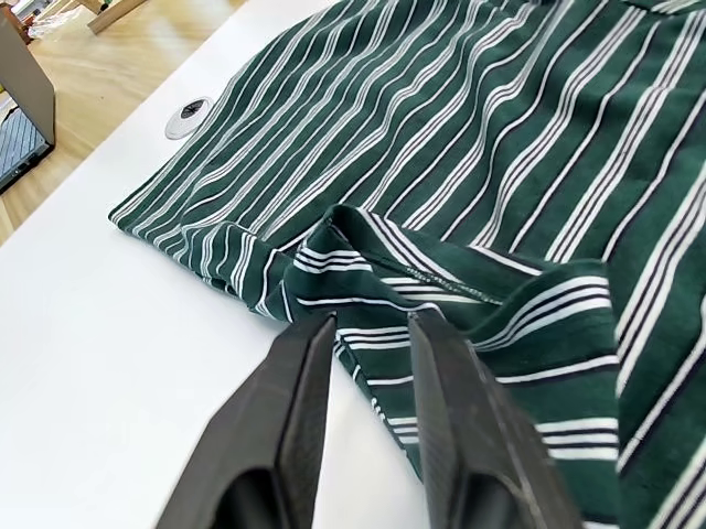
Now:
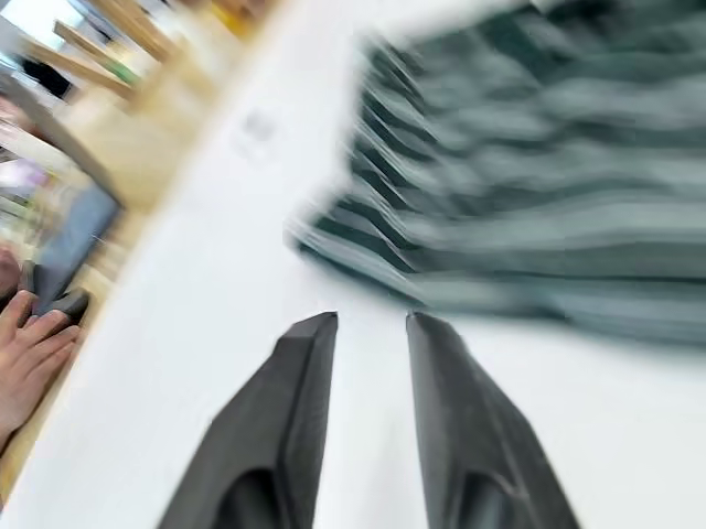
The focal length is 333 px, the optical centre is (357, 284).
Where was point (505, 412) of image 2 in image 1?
on the gripper
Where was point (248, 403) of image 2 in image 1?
on the gripper
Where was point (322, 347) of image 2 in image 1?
on the gripper
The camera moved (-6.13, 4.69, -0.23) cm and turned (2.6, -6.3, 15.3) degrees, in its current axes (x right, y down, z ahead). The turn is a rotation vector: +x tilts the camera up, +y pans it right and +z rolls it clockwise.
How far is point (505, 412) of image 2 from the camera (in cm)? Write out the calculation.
Match in image 1: it moves with the camera, so can't triangulate
Depth ≈ 6.1 cm
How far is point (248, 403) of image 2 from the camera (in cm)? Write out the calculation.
Match in image 1: it moves with the camera, so can't triangulate
Depth ≈ 6.1 cm
